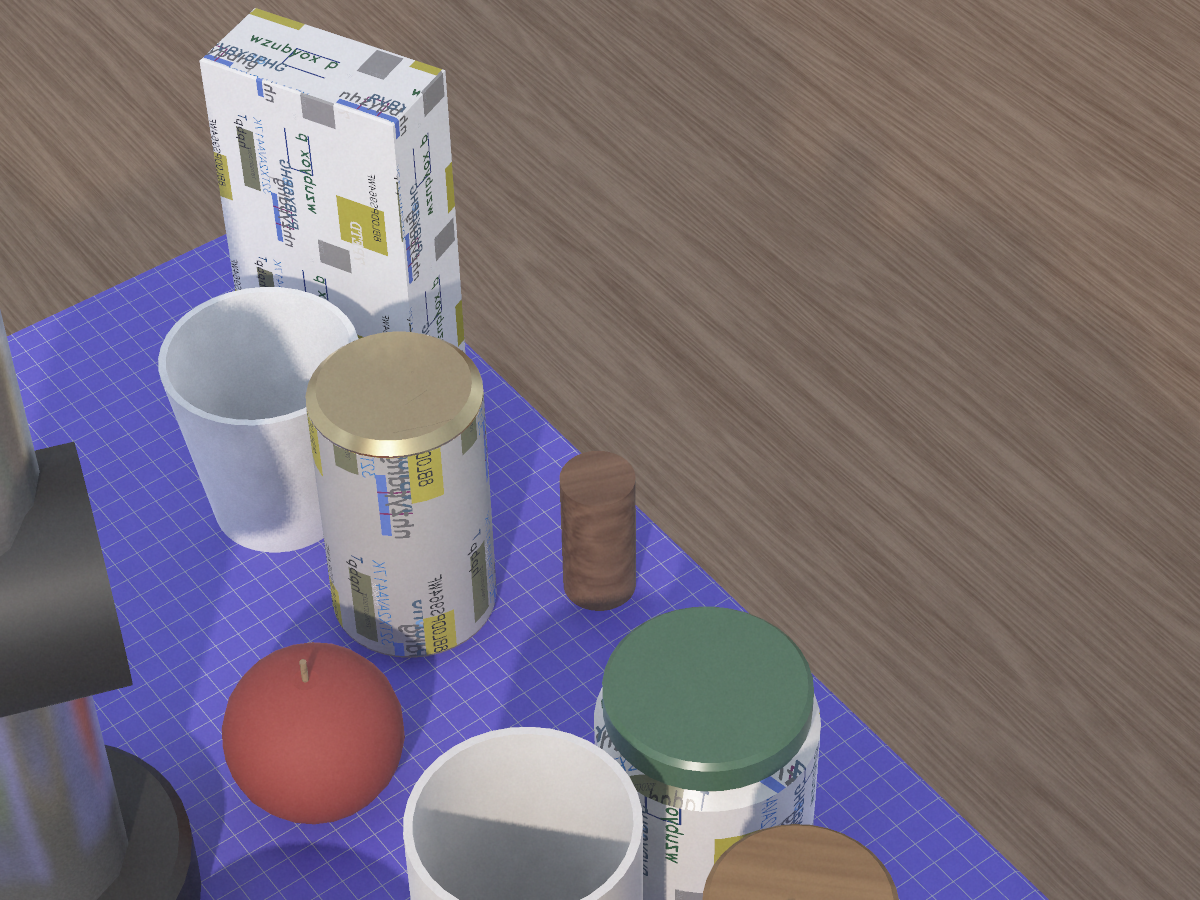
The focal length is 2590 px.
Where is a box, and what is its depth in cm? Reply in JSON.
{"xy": [336, 174], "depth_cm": 101.5}
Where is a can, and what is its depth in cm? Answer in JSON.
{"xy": [404, 492], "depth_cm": 95.2}
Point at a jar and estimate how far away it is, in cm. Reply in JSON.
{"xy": [709, 737], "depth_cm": 86.8}
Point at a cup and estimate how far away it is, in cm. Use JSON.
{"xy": [253, 379], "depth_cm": 107.3}
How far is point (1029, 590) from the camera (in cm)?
191.1
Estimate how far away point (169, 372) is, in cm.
102.3
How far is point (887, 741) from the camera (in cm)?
181.5
